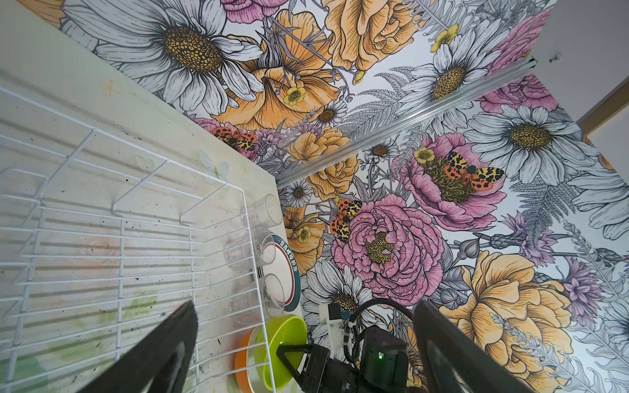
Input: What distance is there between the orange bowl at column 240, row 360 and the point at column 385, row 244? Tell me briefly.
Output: That's roughly 53.7 centimeters.
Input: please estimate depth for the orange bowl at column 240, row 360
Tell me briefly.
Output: Somewhere near 40.3 centimeters.
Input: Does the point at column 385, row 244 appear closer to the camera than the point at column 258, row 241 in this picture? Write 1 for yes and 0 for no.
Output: 0
